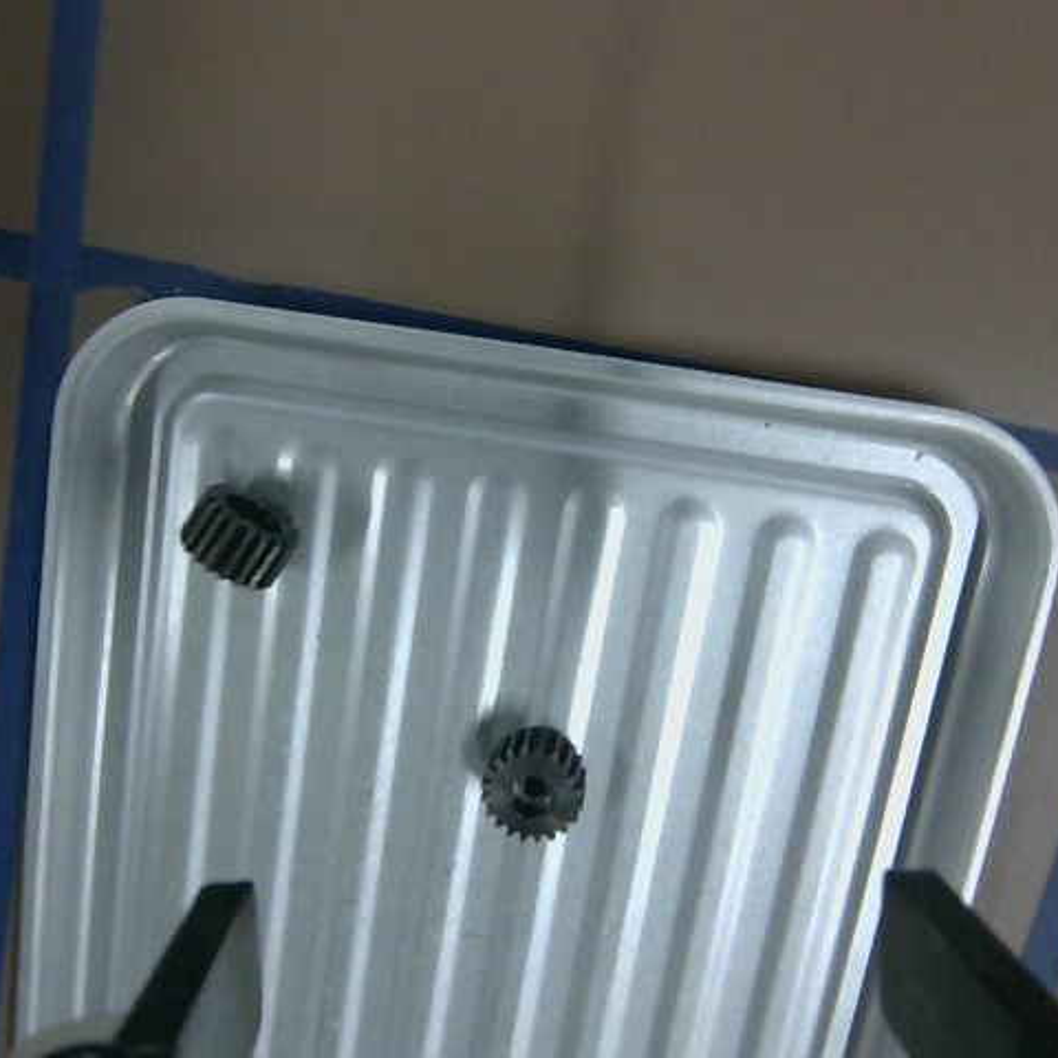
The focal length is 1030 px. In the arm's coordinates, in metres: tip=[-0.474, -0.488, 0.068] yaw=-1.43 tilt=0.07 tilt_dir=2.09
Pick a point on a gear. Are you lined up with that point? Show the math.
Gear: pixel (536, 783)
Where the gripper would land: (562, 771)
Error right in the picture ≈ -0.006 m
Error up in the picture ≈ -0.005 m
Picture right, in the arm's axes = (cos(yaw), sin(yaw)) = (cos(-1.43), sin(-1.43)) = (0.140, -0.990)
Picture up, in the arm's axes = (-sin(yaw), cos(yaw)) = (0.990, 0.140)
Move = error right × picture right + error up × picture up = -0.006 × (0.140, -0.990) + (-0.005) × (0.990, 0.140) = (-0.006, 0.005) m
New position = tip + move = (-0.474, -0.488) + (-0.006, 0.005) = (-0.480, -0.483) m
Distance to move = √((-0.006)² + 0.005²) = 0.008 m
Lined up (within 0.02 m)? 0.008 < 0.02, so yes
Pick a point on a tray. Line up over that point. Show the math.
Tray: pixel (1003, 576)
Where the gripper would land: (562, 771)
Error right in the picture ≈ 0.089 m
Error up in the picture ≈ 0.039 m
Picture right, in the arm's axes = (cos(yaw), sin(yaw)) = (cos(-1.43), sin(-1.43)) = (0.140, -0.990)
Picture up, in the arm's axes = (-sin(yaw), cos(yaw)) = (0.990, 0.140)
Move = error right × picture right + error up × picture up = 0.089 × (0.140, -0.990) + 0.039 × (0.990, 0.140) = (0.051, -0.083) m
New position = tip + move = (-0.474, -0.488) + (0.051, -0.083) = (-0.423, -0.571) m
Distance to move = √(0.051² + (-0.083)²) = 0.097 m
Lined up already (within 0.02 m)? 0.097 ≥ 0.02, so no
